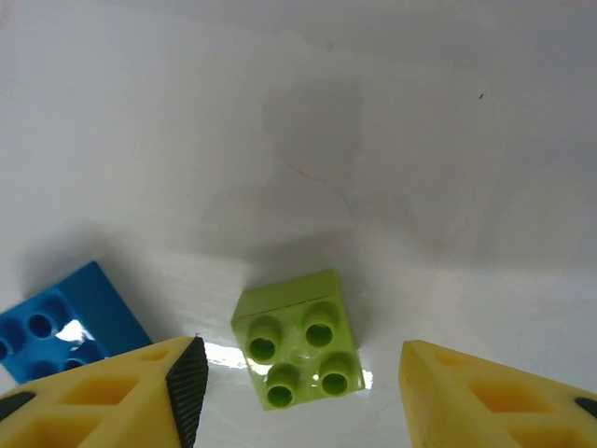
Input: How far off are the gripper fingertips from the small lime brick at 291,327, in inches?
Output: 0.4 inches
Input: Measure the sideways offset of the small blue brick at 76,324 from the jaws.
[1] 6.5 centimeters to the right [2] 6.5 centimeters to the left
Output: [2]
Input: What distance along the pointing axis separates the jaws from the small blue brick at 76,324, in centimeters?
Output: 1.1 centimeters
